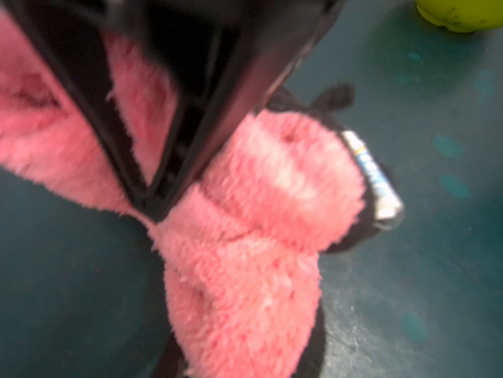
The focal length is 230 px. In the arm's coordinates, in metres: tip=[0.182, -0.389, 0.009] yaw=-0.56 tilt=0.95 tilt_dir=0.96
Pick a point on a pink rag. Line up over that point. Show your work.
Pink rag: pixel (272, 203)
Where the gripper would land: (219, 328)
Error right in the picture: about 0.009 m
Error up in the picture: about 0.023 m
Picture right, in the arm's axes = (cos(yaw), sin(yaw)) = (cos(-0.56), sin(-0.56)) = (0.847, -0.531)
Picture up, in the arm's axes = (-sin(yaw), cos(yaw)) = (0.531, 0.847)
Move = error right * picture right + error up * picture up = 0.009 * (0.847, -0.531) + 0.023 * (0.531, 0.847) = (0.020, 0.015) m
New position = tip + move = (0.182, -0.389) + (0.020, 0.015) = (0.202, -0.374) m
Length of the move = sqrt(0.020^2 + 0.015^2) = 0.025 m
Already lined up (within 0.02 m)? 0.025 >= 0.02, so no
